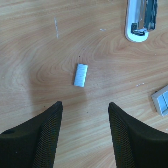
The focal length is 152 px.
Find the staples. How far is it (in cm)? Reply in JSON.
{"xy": [80, 74], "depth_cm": 17.8}
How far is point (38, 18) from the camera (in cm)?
16.5
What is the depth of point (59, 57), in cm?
17.6
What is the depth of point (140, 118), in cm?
21.2
